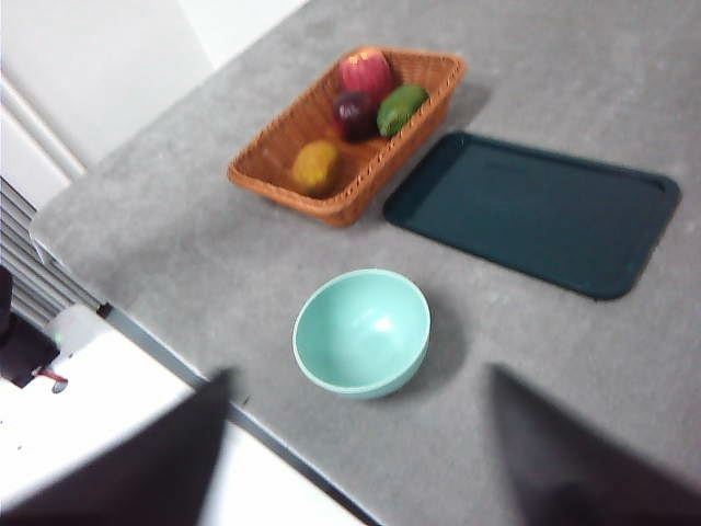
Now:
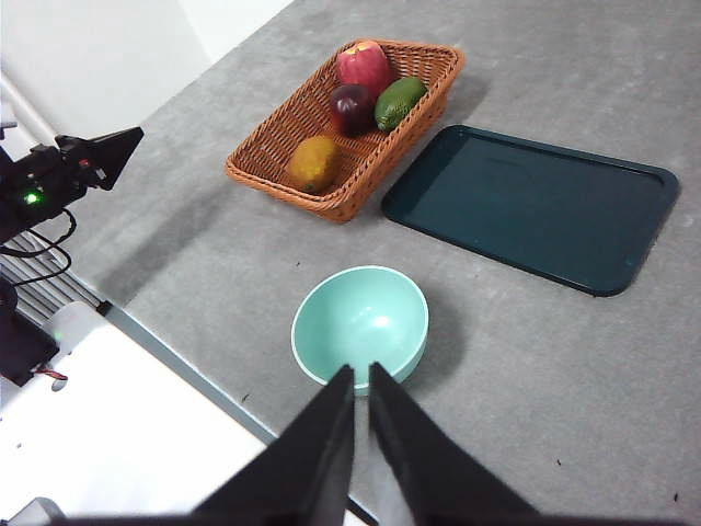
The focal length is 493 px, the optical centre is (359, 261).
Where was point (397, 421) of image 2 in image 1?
on the gripper
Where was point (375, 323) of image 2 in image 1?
[376, 327]
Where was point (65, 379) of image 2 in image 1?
[65, 382]
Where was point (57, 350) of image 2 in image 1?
[58, 352]
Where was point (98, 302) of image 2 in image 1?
[98, 305]
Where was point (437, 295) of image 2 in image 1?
[439, 299]
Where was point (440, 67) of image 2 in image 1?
[442, 74]
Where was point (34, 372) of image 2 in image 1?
[35, 374]
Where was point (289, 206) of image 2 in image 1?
[291, 210]
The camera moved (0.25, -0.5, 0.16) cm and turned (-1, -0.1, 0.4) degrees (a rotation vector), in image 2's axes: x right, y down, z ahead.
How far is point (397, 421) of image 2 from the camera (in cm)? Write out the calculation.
Same point in image 1: it moves with the camera, so can't triangulate
Estimated depth ≈ 9.2 cm
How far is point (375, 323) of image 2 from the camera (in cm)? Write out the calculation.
Same point in image 1: (376, 327)
Lens distortion: small
Corrected for the turn = (376, 327) rotated by (1, 0.1, -0.4) degrees = (377, 318)
Shift in y = 318 − 323 = -5 px, too small to triangulate
Estimated depth ≈ 46.0 cm
